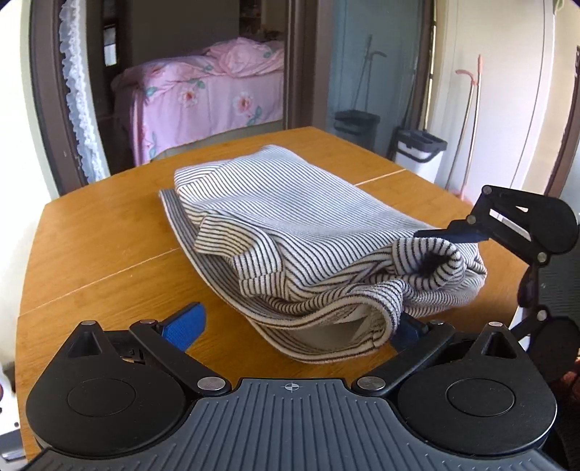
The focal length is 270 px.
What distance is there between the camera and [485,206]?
16.2cm

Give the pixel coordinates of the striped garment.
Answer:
(290,224)

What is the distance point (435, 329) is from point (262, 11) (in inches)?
160.43

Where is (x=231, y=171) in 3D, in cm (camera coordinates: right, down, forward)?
(-6.2, -7.2, 27.4)

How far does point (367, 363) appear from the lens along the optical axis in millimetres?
169

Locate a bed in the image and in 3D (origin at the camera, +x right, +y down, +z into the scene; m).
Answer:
(203,97), at (-0.423, -0.691, 1.141)

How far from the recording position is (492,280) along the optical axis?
233mm

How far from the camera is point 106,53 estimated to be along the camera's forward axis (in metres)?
2.409

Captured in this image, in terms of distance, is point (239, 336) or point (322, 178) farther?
point (322, 178)

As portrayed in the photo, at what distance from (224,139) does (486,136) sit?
1390mm

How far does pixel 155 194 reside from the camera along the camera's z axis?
1.115 feet

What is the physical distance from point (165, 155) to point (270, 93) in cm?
66.4

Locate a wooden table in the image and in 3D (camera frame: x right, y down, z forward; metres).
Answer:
[94,232], at (-0.242, -0.009, 0.271)

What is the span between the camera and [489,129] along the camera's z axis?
101.4 centimetres

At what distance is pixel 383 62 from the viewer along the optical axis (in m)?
1.291

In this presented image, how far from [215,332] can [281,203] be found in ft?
0.399

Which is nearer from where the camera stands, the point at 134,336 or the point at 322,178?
the point at 134,336

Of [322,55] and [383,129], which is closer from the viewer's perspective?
[322,55]

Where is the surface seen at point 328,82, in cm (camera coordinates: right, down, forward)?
(13.0, -54.9, 83.0)

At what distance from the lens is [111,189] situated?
35.5cm
